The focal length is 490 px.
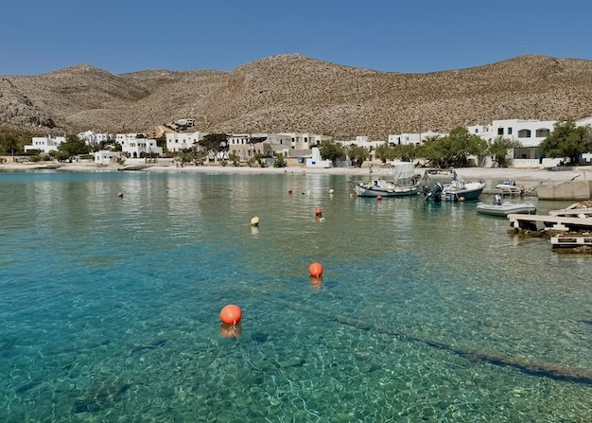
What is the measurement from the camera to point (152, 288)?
15007 mm

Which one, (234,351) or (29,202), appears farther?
(29,202)

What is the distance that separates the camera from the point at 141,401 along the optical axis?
811cm

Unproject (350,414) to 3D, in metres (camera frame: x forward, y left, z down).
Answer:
(7.63, -0.86, 3.17)

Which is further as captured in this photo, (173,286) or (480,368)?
(173,286)

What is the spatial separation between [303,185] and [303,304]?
160 ft

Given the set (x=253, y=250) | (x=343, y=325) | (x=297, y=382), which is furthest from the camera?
(x=253, y=250)

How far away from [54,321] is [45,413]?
468cm

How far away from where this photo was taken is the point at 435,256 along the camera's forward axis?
18.8 m

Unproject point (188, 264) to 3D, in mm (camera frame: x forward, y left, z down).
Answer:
(18329, 3935, 1957)

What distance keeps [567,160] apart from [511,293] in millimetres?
65233

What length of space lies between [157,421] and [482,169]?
71473 millimetres

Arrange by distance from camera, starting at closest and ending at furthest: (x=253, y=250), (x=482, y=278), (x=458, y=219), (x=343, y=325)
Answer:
(x=343, y=325), (x=482, y=278), (x=253, y=250), (x=458, y=219)

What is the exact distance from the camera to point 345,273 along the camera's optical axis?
16344 mm

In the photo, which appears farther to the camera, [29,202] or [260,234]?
[29,202]

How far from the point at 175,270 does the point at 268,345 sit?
26.2ft

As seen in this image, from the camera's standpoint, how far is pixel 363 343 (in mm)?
10236

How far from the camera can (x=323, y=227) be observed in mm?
27592

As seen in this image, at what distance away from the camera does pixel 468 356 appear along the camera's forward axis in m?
9.42

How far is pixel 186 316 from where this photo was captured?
483 inches

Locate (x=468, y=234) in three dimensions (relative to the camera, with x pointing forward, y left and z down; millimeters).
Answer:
(24109, -8669, 1145)

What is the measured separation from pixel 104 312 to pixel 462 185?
34.7 m

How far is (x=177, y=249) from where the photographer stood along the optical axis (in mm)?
21357
